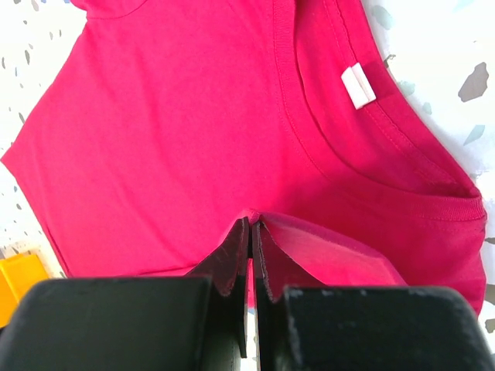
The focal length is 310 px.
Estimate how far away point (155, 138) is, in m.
0.330
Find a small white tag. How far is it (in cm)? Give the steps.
Pixel: (358, 86)
Edge pixels: (348, 67), (366, 103)
Span in the image = √((366 - 348)² + (103 - 67)²) = 40 px
Real span ≈ 2.6 cm
Depth = focal length × real span / span in the image = 310 × 2.6 / 40 = 20.1 cm
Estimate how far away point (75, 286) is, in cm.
3.3
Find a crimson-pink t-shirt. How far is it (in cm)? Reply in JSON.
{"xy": [188, 114], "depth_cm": 29.7}
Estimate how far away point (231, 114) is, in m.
0.273
